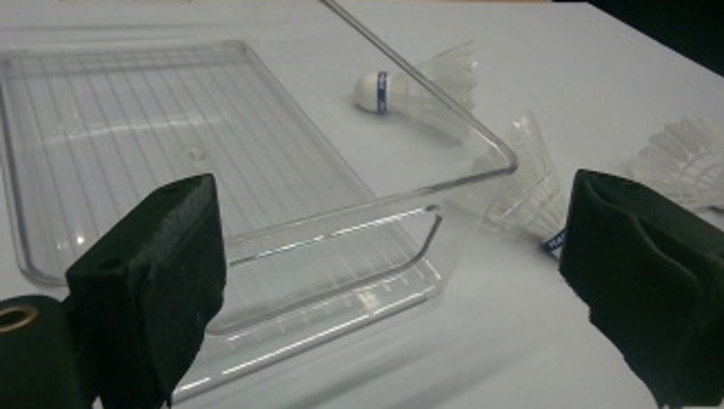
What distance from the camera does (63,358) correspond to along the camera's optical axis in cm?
6.1

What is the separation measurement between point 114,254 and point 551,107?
405 mm

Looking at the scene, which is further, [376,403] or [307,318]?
[307,318]

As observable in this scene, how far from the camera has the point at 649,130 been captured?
42.6 cm

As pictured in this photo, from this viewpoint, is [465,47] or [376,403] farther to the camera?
[465,47]

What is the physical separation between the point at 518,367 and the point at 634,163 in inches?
8.84

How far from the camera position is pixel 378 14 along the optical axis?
489mm

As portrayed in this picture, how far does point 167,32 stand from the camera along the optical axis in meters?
0.358

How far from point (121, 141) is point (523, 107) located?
0.301 meters

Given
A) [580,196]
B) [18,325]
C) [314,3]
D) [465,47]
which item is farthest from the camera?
[465,47]

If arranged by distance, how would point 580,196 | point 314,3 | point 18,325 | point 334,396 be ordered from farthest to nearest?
1. point 314,3
2. point 334,396
3. point 580,196
4. point 18,325

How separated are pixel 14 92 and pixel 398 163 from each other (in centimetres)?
21.9

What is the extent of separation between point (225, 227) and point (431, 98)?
4.33 inches

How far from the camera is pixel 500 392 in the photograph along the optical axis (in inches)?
7.63

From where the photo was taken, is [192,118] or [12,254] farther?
[192,118]

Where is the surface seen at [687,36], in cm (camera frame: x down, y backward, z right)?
(-23.1, -66.8, 44.9)

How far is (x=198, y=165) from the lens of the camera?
254 mm

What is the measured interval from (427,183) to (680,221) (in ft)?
0.688

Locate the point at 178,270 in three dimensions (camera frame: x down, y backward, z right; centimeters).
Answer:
(1.1, -8.0, -3.1)

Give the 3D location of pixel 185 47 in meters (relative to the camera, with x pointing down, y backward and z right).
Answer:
(-0.111, -0.345, -0.125)

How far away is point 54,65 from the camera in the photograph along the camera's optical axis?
29.3 centimetres

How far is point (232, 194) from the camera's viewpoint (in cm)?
24.1

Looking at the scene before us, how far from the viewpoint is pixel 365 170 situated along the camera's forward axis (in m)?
0.286
